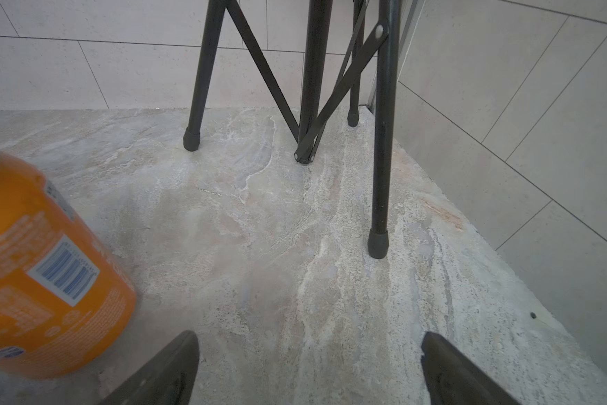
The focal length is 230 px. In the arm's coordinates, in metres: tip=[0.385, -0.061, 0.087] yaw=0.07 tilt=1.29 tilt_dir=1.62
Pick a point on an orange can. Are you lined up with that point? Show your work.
Orange can: at (60, 288)
Going straight down, the gripper lands at: (300, 390)
Error right in the image ~ -0.118 m
Error up in the image ~ 0.020 m
Image right, in the arm's axes = (cos(yaw), sin(yaw)) = (cos(0.07), sin(0.07)) = (0.998, 0.070)
Image up, in the arm's axes = (-sin(yaw), cos(yaw)) = (-0.070, 0.998)
Move = error right * image right + error up * image up = -0.118 * (0.998, 0.070) + 0.020 * (-0.070, 0.998) = (-0.119, 0.012) m
Goal = tip + move = (0.385, -0.061) + (-0.119, 0.012) = (0.266, -0.049) m
Length of the move = sqrt((-0.119)**2 + 0.012**2) = 0.120 m
Lined up (within 0.02 m)? 0.120 >= 0.02, so no
